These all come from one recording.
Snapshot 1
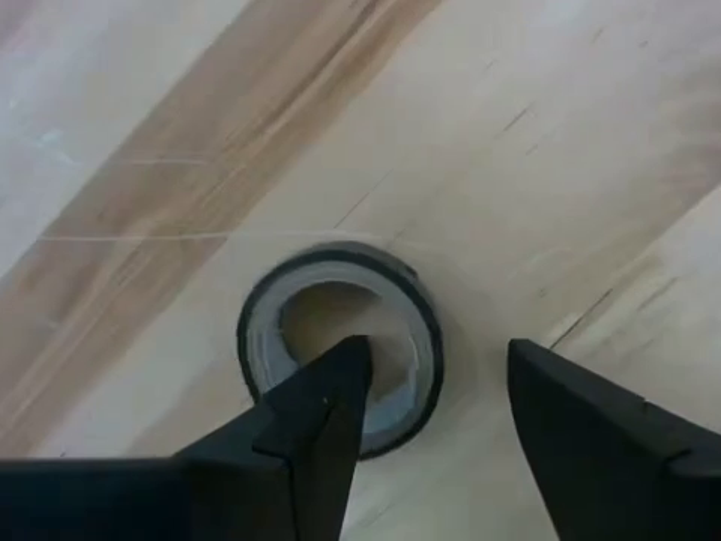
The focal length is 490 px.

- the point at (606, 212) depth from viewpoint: 0.099 m
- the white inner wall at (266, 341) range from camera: 0.109 m
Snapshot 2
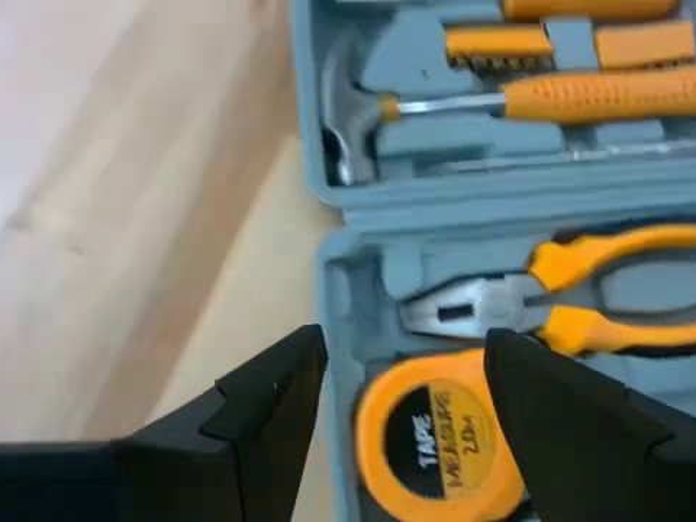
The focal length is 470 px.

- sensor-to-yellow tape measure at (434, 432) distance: 0.163 m
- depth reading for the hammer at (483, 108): 0.206 m
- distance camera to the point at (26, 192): 0.208 m
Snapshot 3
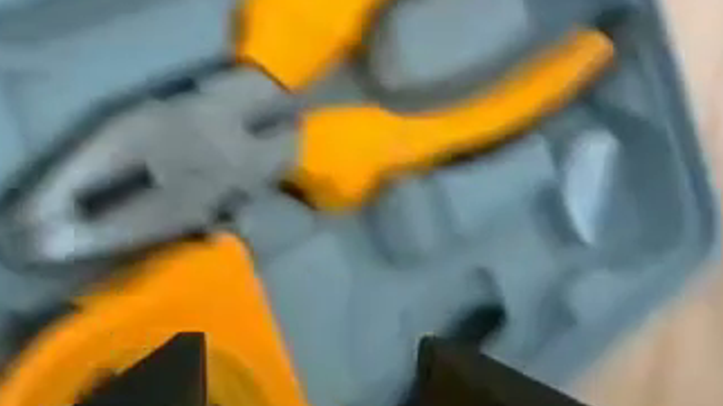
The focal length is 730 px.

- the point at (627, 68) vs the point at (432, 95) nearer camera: the point at (432, 95)
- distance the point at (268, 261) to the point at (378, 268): 0.031 m
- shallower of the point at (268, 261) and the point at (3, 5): the point at (3, 5)
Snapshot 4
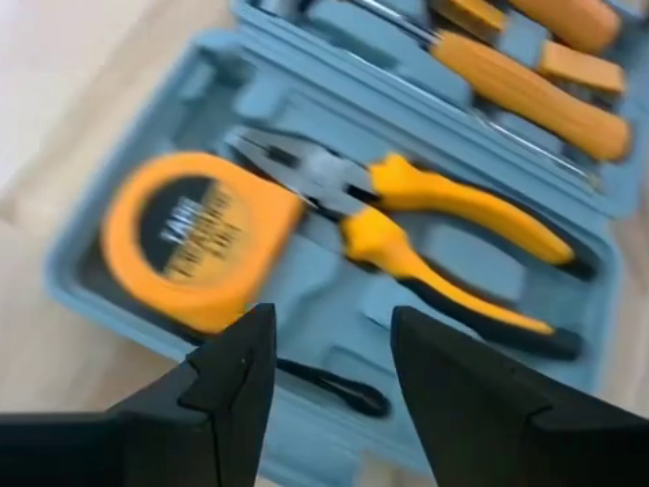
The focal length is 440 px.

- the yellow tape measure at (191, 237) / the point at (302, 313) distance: 0.049 m
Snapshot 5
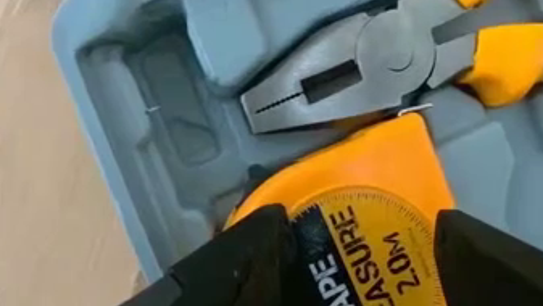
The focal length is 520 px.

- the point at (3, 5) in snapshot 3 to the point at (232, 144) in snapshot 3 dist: 0.046 m
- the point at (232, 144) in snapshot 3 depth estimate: 0.136 m
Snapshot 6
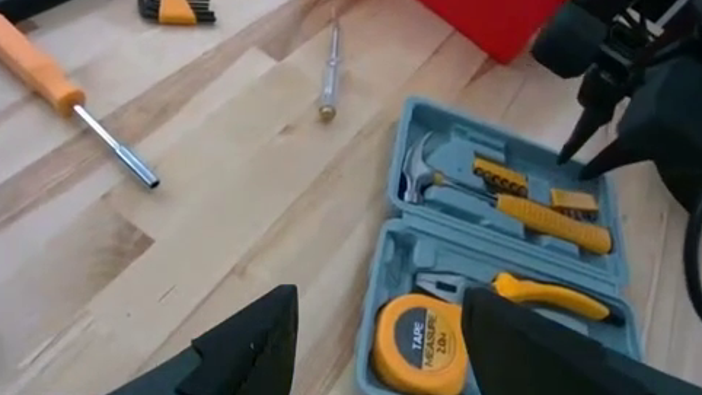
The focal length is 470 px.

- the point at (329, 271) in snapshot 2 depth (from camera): 0.181 m
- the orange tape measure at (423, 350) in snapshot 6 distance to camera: 0.275 m
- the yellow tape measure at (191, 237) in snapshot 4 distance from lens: 0.146 m
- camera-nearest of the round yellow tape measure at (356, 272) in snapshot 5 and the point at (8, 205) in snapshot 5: the round yellow tape measure at (356, 272) in snapshot 5
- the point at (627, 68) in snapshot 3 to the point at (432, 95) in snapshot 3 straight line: 0.069 m
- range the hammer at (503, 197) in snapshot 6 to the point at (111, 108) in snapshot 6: 0.298 m
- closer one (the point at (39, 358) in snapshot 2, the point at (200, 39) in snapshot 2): the point at (39, 358) in snapshot 2
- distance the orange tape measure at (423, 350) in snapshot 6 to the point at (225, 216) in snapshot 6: 0.154 m
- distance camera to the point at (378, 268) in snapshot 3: 0.170 m
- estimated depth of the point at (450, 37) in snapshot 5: 0.117 m
